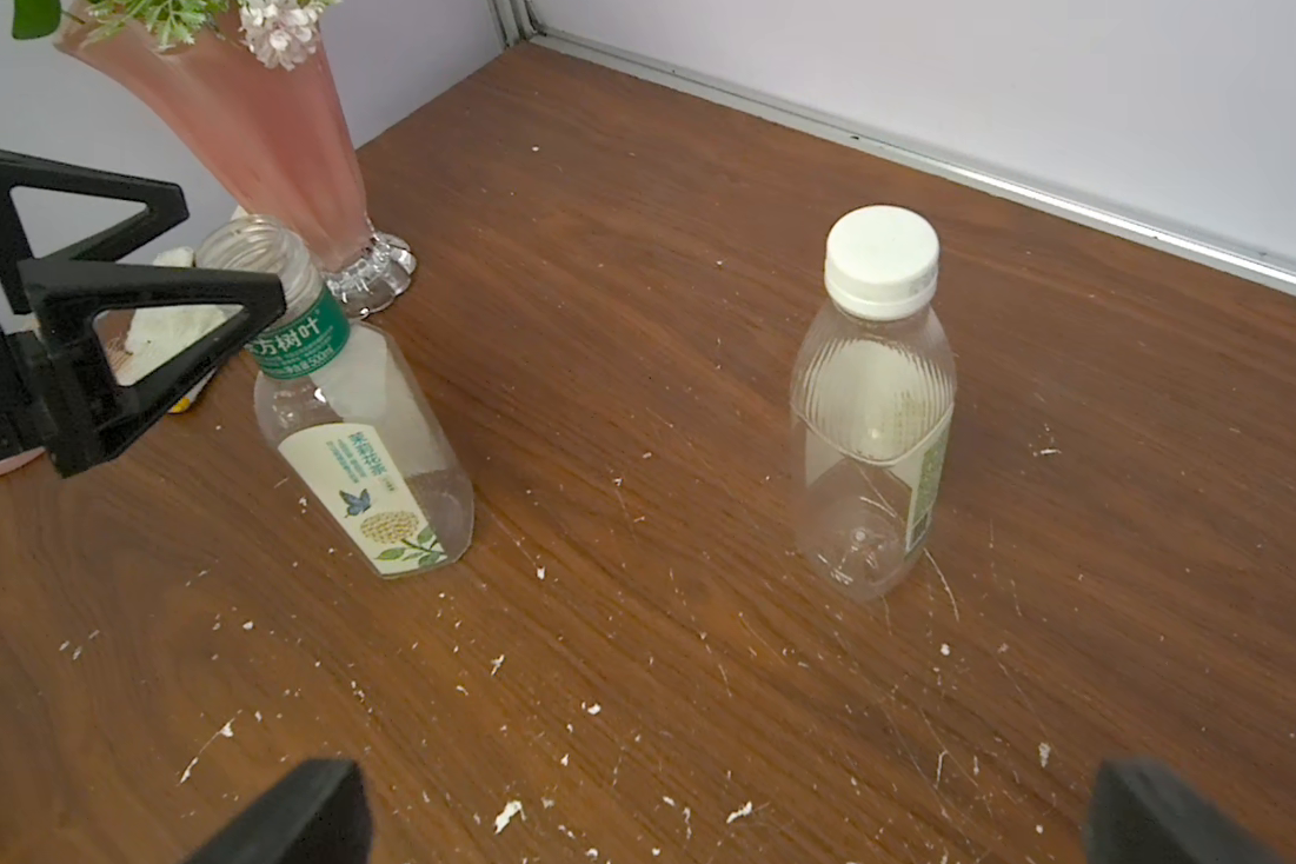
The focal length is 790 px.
width of the labelled bottle @ <877, 379> in scene - 7 centimetres
the white cap @ <877, 241> real width - 4 centimetres
